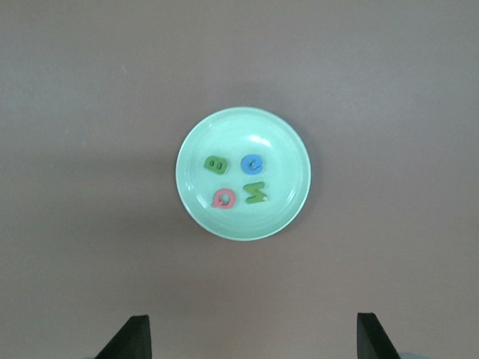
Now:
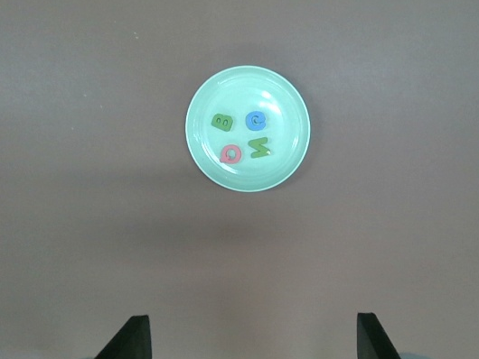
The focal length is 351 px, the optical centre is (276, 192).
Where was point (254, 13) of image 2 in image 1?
[252, 50]
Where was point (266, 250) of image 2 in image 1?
[260, 299]
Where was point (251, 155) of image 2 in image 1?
[246, 200]
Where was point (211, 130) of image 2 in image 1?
[203, 173]
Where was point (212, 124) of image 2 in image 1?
[205, 166]
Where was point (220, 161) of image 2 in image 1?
[213, 206]
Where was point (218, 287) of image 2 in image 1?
[208, 337]
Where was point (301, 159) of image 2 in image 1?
[301, 205]
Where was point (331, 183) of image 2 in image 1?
[331, 230]
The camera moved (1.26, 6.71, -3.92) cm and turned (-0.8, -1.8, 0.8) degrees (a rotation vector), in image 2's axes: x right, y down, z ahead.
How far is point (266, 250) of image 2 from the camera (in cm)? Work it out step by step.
Match in image 1: (260, 299)
Lens distortion: small
Corrected for the turn = (260, 299) rotated by (0.8, 1.8, -0.8) degrees = (273, 294)
Disparity in y = 294 - 250 = 44 px
Pixels from centre = 294 - 192 = 102 px
Depth = (focal length * move down - pixels from centre * move ahead) / disparity = (351 * 6.71 - 102 * (-3.92)) / 44 = (2355.21 - (-399.84)) / 44 = 2755.05 / 44 = 62.6 cm
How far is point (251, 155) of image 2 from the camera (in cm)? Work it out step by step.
Match in image 1: (246, 200)
Lens distortion: small
Corrected for the turn = (246, 200) rotated by (0.8, 1.8, -0.8) degrees = (257, 195)
Disparity in y = 195 - 155 = 40 px
Pixels from centre = 195 - 192 = 3 px
Depth = (focal length * move down - pixels from centre * move ahead) / disparity = (351 * 6.71 - 3 * (-3.92)) / 40 = (2355.21 - (-11.76)) / 40 = 2366.97 / 40 = 59.2 cm
